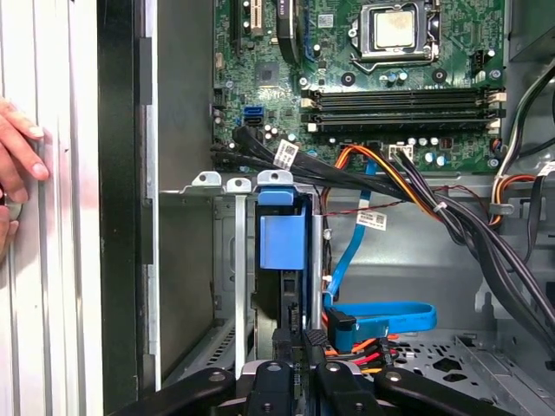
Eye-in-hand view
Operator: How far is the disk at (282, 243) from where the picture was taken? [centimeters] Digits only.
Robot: 16.8
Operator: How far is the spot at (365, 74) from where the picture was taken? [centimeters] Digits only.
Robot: 29.5
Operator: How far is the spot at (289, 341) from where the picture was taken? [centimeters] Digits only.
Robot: 14.5
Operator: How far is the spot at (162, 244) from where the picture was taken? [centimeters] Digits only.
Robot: 21.9
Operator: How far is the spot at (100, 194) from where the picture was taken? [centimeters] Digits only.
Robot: 16.2
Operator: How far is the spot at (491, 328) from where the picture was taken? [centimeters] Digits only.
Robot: 30.1
